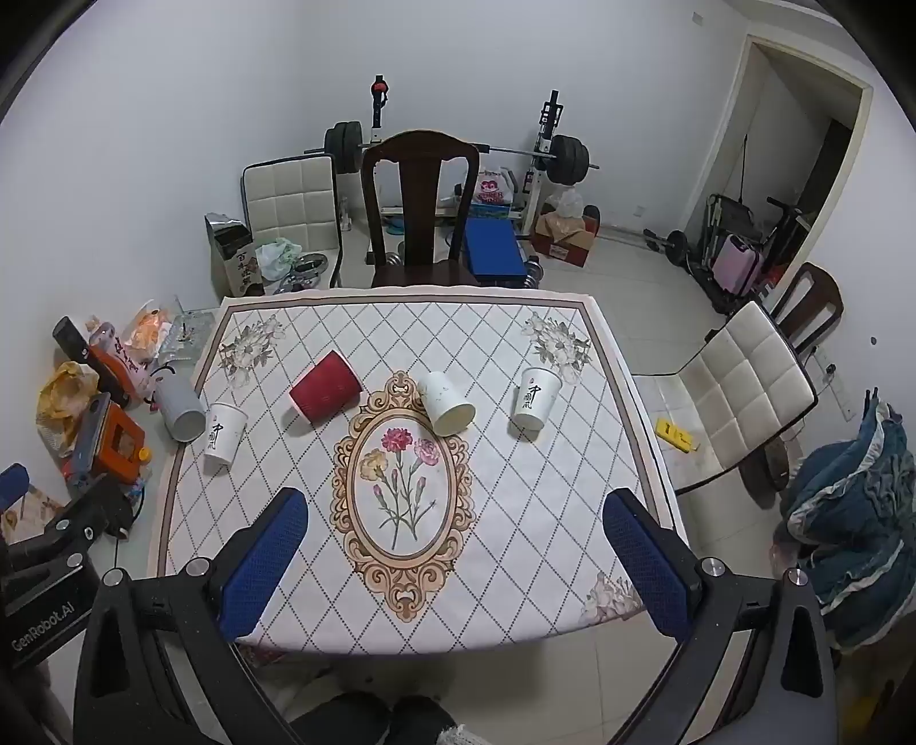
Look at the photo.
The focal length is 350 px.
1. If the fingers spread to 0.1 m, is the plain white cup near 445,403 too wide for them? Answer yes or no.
no
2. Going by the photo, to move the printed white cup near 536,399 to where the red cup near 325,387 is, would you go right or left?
left
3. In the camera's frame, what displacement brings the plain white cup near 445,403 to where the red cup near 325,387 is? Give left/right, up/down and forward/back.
left by 0.189 m, up by 0.023 m, back by 0.001 m
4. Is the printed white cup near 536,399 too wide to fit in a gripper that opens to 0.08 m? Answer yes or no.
no
